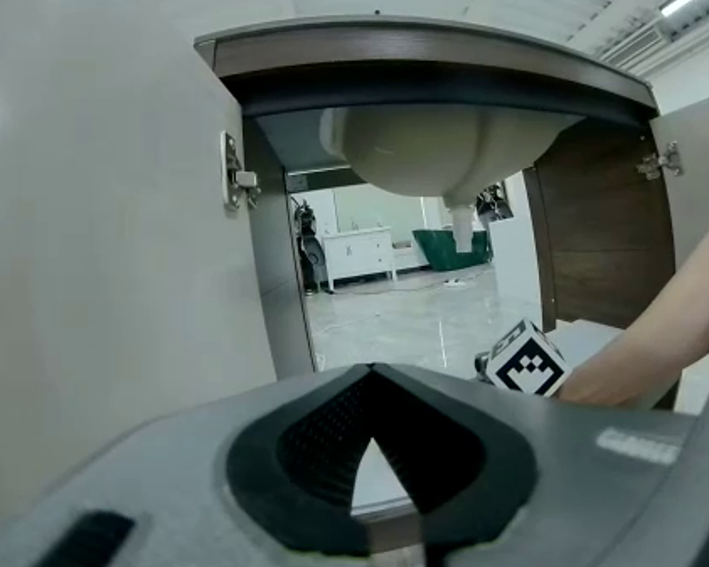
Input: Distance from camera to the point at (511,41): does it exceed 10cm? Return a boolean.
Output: True
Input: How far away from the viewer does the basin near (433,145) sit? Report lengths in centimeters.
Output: Looks like 35.5cm.
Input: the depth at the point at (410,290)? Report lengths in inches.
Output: 109.1in from the camera.
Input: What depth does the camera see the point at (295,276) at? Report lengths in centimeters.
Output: It's 58.4cm away.
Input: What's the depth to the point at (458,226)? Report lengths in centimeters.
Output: Roughly 50.7cm from the viewpoint.
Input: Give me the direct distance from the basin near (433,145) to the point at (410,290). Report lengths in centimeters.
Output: Best guess: 248.3cm.
